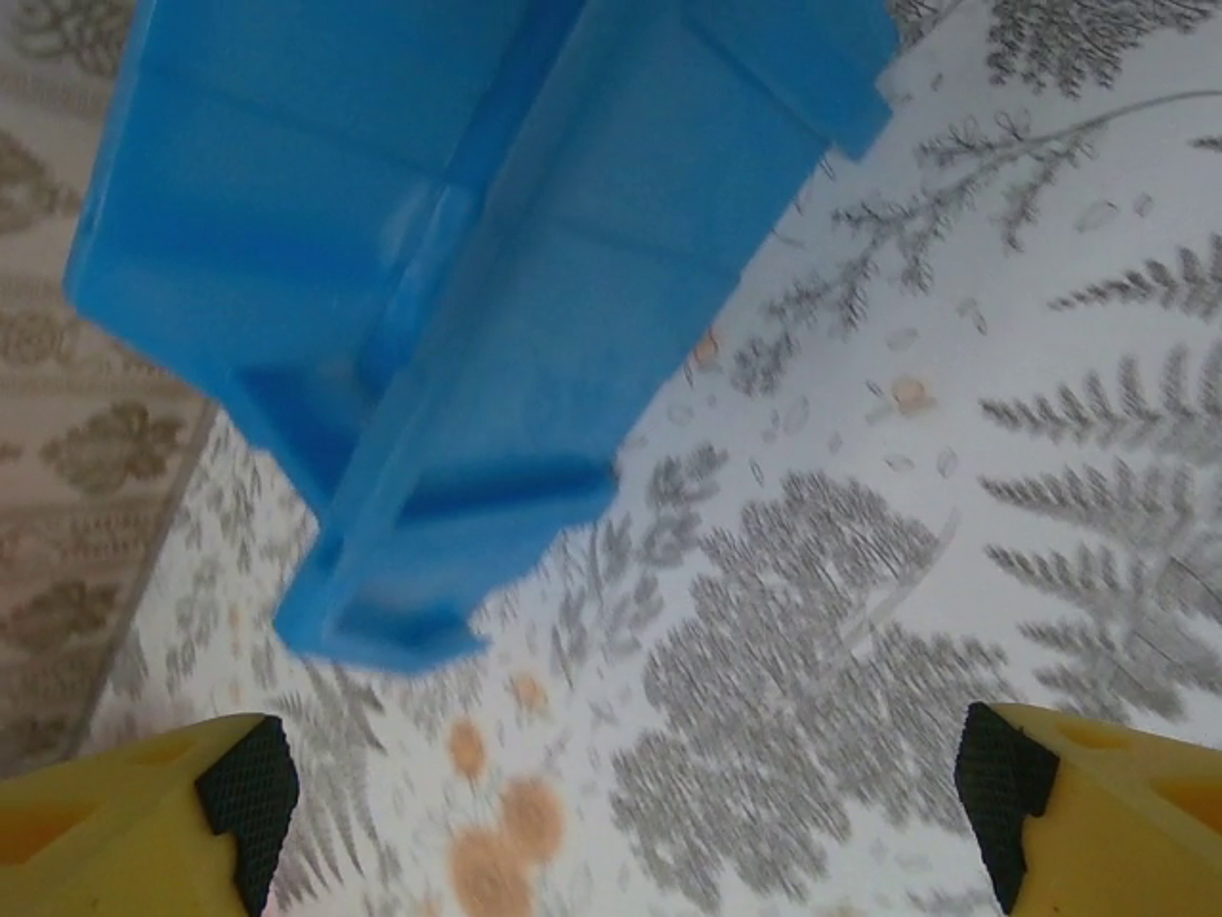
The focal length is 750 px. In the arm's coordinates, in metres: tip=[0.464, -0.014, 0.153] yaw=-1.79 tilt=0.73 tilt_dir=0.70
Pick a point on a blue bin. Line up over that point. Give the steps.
Blue bin: pixel (430, 234)
Spot straight below the gripper: (909, 575)
Offset right in the picture ≈ -0.178 m
Offset up in the picture ≈ 0.121 m
Picture right, in the arm's axes = (cos(yaw), sin(yaw)) = (cos(-1.79), sin(-1.79)) = (-0.217, -0.976)
Picture up, in the arm's axes = (-sin(yaw), cos(yaw)) = (0.976, -0.217)
Move = offset right × picture right + offset up × picture up = -0.178 × (-0.217, -0.976) + 0.121 × (0.976, -0.217) = (0.157, 0.147) m
New position = tip + move = (0.464, -0.014) + (0.157, 0.147) = (0.621, 0.133) m
Distance to move = √(0.157² + 0.147²) = 0.215 m
Lined up before moving (within 0.02 m)? 0.215 ≥ 0.02, so no
